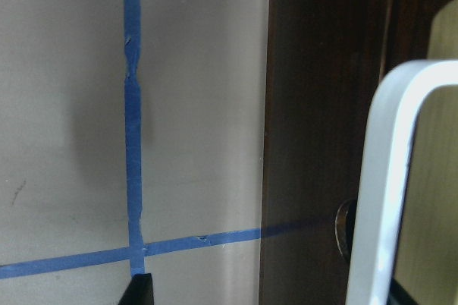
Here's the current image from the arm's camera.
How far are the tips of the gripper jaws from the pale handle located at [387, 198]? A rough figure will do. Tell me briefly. The pale handle located at [387, 198] lies roughly 0.07 m from the fingertips.
